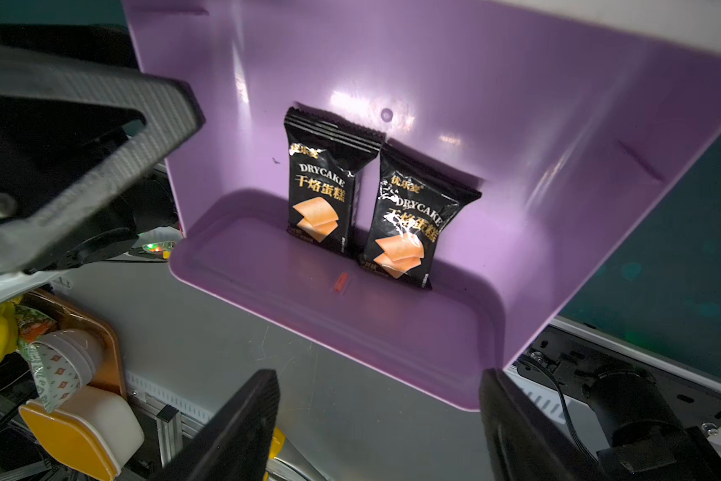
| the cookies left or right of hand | right |
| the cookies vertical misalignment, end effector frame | 0.4 centimetres up |
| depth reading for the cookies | 19.3 centimetres |
